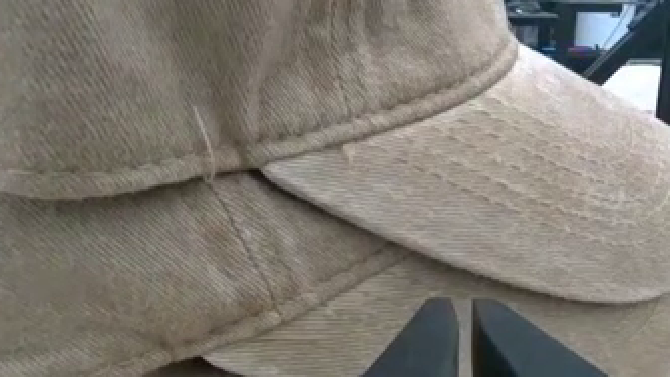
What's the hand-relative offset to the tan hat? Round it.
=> 0.03 m left, then 0.03 m up, then 0.02 m forward
